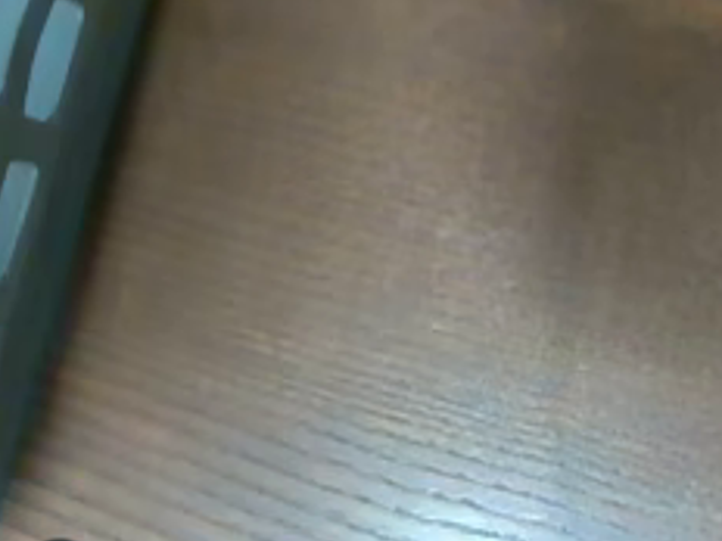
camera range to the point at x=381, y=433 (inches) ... 10.0
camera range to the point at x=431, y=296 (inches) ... 10.0
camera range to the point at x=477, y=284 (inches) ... 9.9
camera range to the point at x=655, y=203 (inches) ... 9.4
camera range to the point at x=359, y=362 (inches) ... 10.1
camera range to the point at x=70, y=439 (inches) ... 10.9
